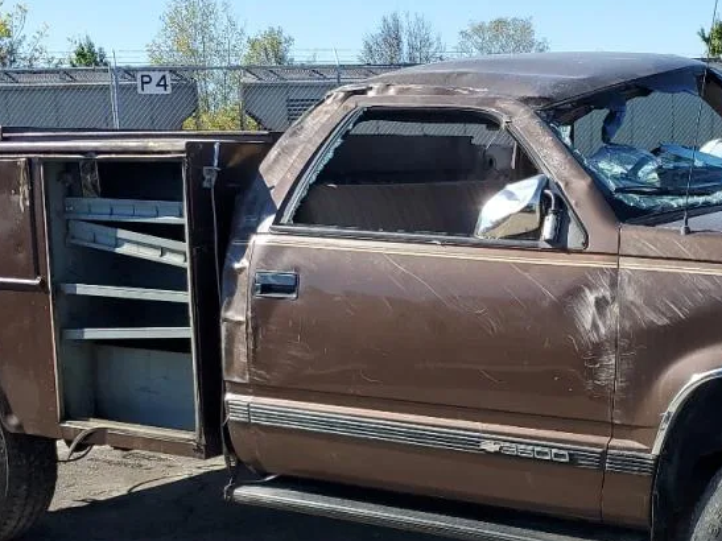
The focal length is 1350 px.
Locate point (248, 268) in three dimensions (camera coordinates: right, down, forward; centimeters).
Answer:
(-39, 0, 491)

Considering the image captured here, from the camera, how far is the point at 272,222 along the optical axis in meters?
4.93

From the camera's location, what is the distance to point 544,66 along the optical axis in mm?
4976

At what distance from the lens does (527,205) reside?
429 cm

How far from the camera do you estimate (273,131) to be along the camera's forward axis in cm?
572

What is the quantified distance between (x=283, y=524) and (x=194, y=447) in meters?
1.27

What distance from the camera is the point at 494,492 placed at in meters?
4.41

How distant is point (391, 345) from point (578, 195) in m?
0.81

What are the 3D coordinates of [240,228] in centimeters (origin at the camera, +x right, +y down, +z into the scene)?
(-42, -14, 501)

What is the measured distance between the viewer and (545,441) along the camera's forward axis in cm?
423

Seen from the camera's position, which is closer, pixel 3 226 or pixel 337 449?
pixel 337 449

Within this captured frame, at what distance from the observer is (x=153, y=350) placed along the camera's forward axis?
5.50 m

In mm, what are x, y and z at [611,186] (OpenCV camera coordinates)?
(805, -273, 4347)

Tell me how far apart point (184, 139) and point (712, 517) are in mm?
2444

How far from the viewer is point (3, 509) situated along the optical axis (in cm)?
589

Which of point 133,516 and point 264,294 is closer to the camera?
point 264,294

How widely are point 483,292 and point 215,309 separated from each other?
1.22m

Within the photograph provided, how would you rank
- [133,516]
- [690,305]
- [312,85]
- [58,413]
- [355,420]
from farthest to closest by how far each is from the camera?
[312,85], [133,516], [58,413], [355,420], [690,305]

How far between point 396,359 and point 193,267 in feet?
3.05

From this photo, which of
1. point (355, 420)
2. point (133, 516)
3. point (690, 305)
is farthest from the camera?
point (133, 516)

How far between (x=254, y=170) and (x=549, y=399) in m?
1.70

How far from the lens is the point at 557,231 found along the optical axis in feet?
13.9

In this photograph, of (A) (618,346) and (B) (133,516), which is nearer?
(A) (618,346)
